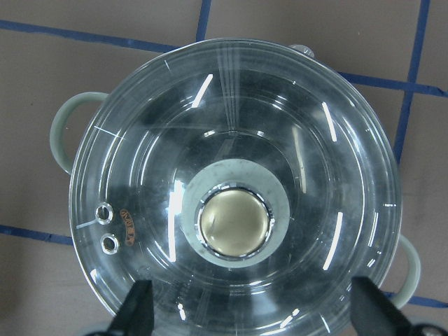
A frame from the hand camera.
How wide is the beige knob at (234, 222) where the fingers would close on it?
3.8 cm

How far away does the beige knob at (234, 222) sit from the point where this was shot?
17.8 cm

